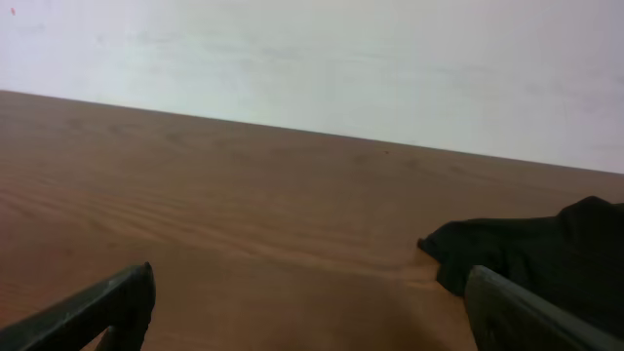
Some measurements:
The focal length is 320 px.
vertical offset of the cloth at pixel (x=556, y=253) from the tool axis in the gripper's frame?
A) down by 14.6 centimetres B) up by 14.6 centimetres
A

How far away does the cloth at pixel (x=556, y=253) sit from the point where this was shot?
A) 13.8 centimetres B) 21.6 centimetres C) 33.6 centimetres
C

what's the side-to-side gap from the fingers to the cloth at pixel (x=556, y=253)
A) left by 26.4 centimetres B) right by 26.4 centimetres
B

